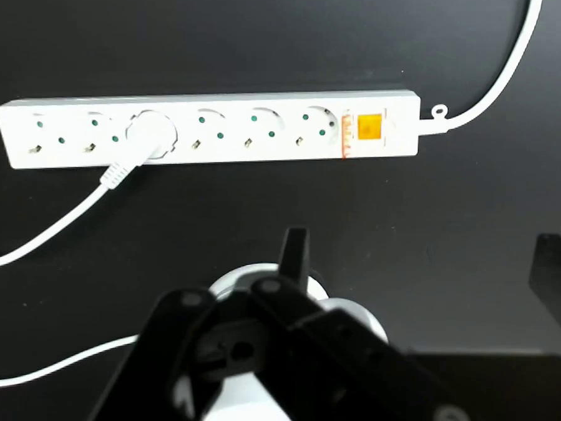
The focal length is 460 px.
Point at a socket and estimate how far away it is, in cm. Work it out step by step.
Location: (63, 132)
Edge pixels: (2, 134), (419, 121)
Size in the image = sqrt((419 - 2)^2 + (134 - 121)^2) = 417 px
True size: about 32.5 cm
Depth = focal length * true size / size in the image = 460 * 32.5 / 417 = 35.9 cm
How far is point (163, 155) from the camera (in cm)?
35.9
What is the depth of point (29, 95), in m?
0.373
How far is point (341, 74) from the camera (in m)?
0.388
